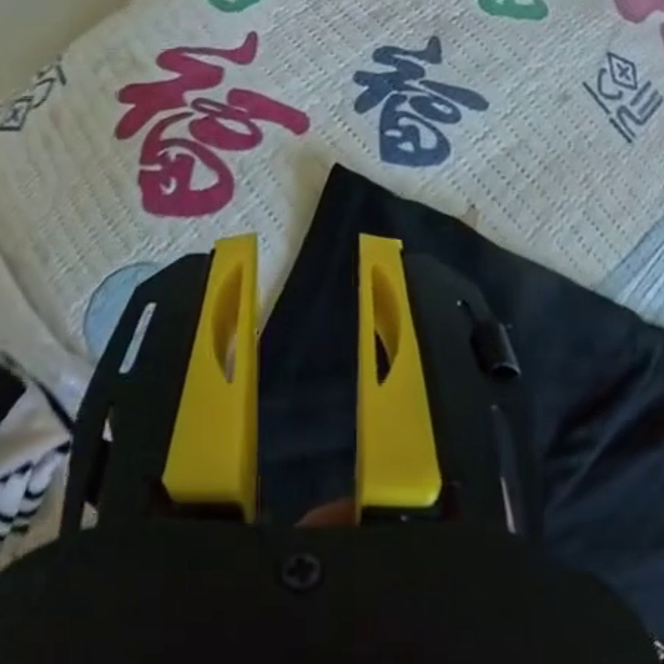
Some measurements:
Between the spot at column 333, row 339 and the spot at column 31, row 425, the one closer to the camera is the spot at column 31, row 425.
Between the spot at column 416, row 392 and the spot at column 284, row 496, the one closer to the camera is the spot at column 416, row 392.
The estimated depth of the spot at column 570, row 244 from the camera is 0.221 m.
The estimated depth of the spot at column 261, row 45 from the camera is 0.217 m.
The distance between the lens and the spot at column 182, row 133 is 0.218 m.
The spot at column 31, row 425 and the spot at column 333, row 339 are 0.156 m apart.
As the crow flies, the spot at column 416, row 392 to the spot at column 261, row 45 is 0.243 m.
